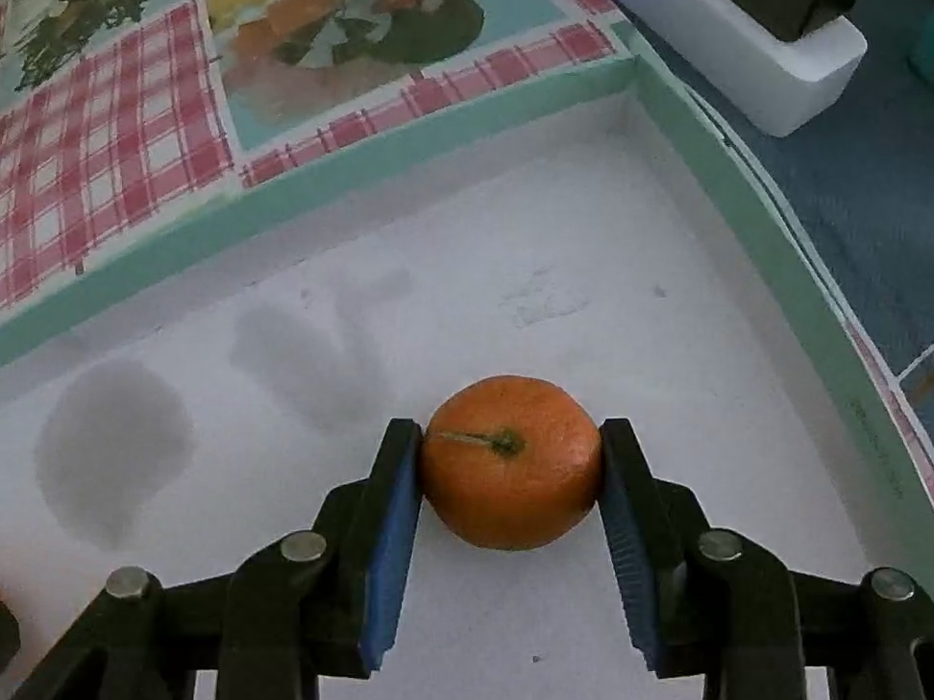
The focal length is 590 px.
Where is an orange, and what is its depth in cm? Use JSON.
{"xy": [507, 450], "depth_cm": 10.5}
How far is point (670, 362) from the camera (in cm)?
14.0
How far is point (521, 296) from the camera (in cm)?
14.7
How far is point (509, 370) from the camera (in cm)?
14.0
